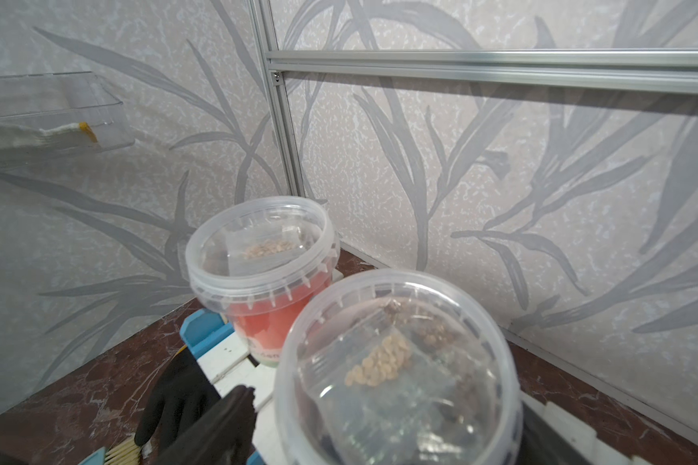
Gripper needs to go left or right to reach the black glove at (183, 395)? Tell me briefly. Left, judging by the image.
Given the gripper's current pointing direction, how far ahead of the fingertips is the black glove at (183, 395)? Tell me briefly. Close to 19.6 centimeters.
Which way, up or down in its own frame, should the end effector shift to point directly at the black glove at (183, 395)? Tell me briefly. Move the gripper down.
